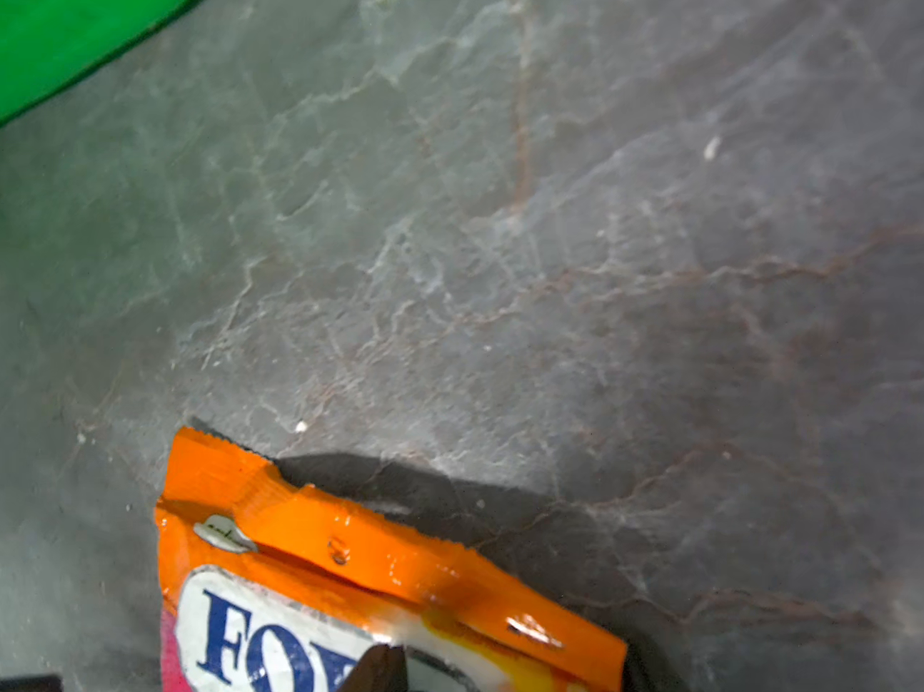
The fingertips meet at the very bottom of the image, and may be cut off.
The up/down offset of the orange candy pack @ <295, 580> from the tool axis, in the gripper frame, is 0.4 in up.
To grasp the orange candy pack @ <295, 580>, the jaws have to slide left.
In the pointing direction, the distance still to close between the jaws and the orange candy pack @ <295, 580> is 0.6 in.
